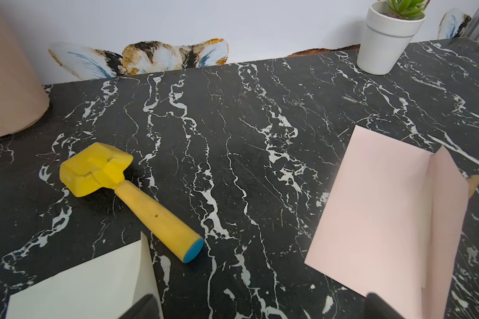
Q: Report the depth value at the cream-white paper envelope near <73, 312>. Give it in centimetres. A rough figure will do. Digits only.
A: 17
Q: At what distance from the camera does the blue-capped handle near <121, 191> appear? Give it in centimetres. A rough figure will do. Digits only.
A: 21
